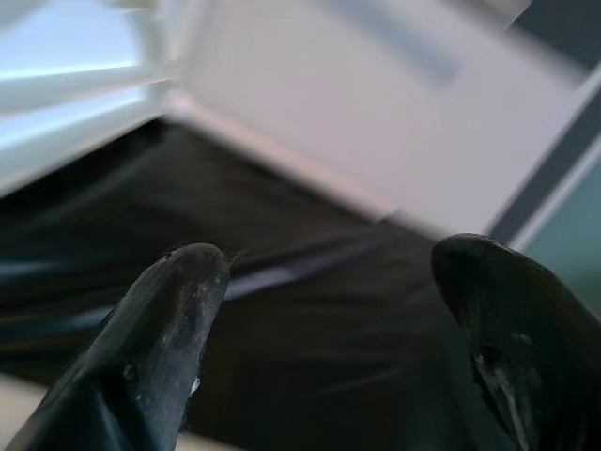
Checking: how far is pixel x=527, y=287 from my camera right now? 6.7 cm from the camera.
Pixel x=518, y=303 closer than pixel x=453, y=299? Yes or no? Yes.
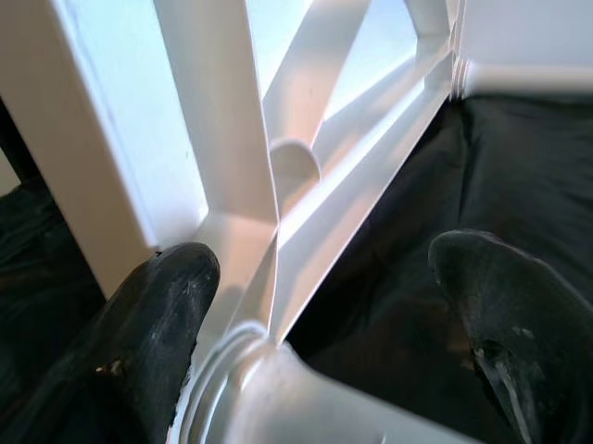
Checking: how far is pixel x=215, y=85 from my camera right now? 11.0 cm from the camera.
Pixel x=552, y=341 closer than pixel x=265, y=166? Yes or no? Yes.
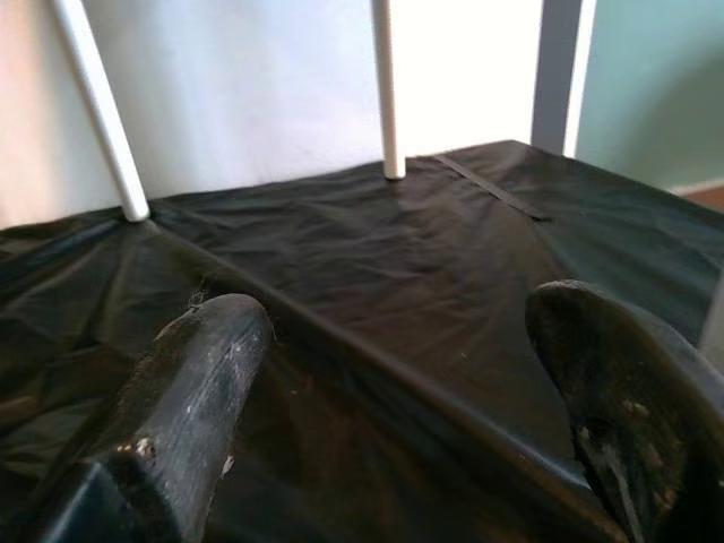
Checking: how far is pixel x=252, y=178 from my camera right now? 61.0 cm from the camera.
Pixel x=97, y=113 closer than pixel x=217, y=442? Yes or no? No.
